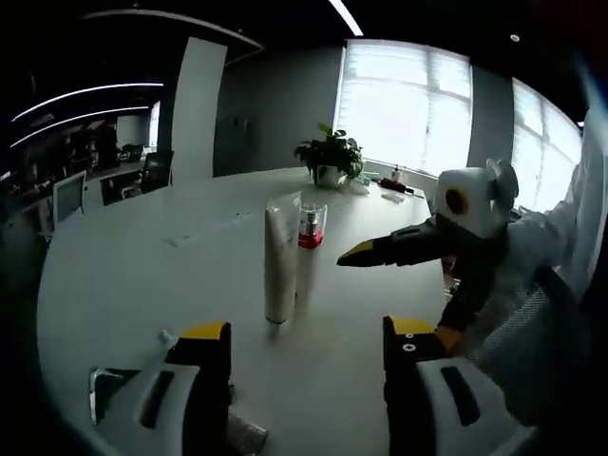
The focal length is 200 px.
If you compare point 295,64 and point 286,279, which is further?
point 295,64

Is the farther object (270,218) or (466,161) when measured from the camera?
(466,161)

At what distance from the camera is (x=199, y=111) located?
2.159 metres

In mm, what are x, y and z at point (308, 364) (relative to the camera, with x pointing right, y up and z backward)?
(1, -169, -207)

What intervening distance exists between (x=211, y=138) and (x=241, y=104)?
0.923m

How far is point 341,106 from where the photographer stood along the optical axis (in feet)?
7.560

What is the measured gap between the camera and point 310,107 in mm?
2432

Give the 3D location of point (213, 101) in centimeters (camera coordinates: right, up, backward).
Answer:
(-138.9, 186.7, -227.1)

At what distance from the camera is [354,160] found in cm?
105.9

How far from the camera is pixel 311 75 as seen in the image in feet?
7.388

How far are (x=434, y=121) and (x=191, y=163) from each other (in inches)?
128.51

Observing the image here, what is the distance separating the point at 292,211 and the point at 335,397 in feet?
0.706

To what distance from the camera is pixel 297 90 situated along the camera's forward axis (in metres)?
2.419

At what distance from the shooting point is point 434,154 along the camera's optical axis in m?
1.923

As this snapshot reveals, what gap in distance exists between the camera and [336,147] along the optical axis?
1.017m

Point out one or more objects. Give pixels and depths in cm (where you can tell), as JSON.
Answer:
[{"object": "pump bottle", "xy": [311, 226], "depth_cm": 23.8}, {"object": "white table", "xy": [134, 276]}, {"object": "packet", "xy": [103, 390]}, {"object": "potted plant", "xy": [330, 157], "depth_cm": 102.9}, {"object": "tall white tube", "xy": [281, 257], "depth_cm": 18.9}]

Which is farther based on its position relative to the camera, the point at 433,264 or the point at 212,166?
the point at 212,166

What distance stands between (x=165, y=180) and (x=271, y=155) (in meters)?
1.704
